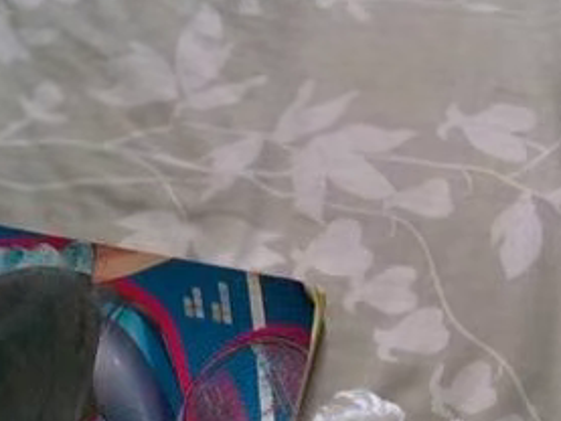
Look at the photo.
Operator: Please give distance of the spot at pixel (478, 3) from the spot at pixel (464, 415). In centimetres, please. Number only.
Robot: 20.4
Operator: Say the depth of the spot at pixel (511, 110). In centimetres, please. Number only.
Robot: 34.9
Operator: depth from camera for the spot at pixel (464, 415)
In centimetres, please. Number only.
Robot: 28.0
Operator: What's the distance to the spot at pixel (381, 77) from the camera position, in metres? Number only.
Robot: 0.371
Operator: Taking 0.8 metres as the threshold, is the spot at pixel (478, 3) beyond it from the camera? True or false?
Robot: false
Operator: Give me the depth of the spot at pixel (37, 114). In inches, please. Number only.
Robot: 15.2
